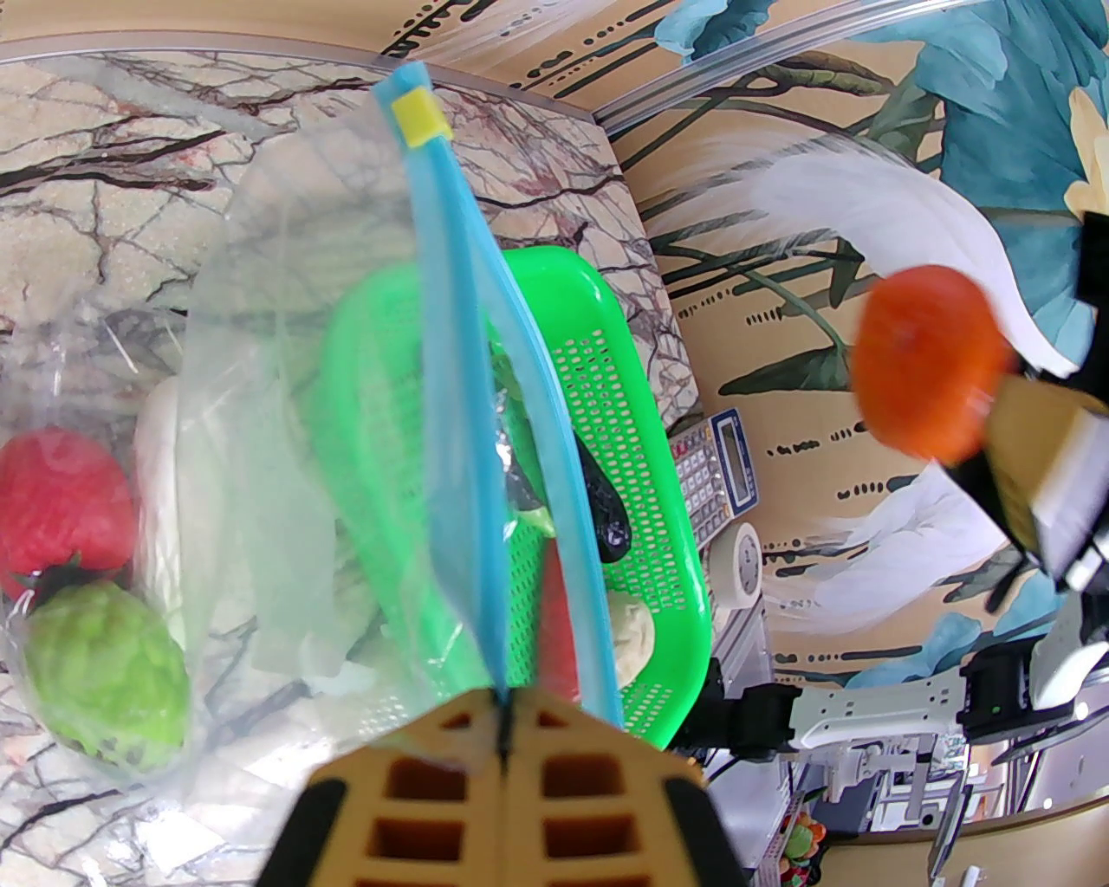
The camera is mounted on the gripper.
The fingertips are 9.2 inches off the table.
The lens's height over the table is 12.1 inches.
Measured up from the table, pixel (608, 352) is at 3.3 inches.
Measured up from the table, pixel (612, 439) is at 2.5 inches.
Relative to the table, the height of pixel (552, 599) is 0.8 inches.
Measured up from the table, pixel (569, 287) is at 3.4 inches.
